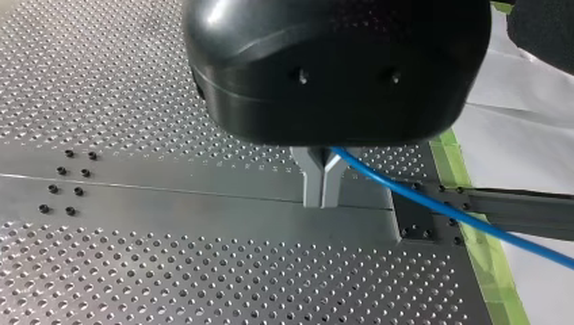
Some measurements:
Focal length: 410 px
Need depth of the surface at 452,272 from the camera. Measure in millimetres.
528 millimetres
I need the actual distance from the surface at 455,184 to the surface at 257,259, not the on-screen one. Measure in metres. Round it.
0.33 metres
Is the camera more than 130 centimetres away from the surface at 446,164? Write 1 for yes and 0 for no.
0
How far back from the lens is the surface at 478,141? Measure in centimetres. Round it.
70 centimetres
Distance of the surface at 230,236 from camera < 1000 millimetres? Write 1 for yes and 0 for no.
1
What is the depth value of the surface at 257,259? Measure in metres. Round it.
0.50 metres
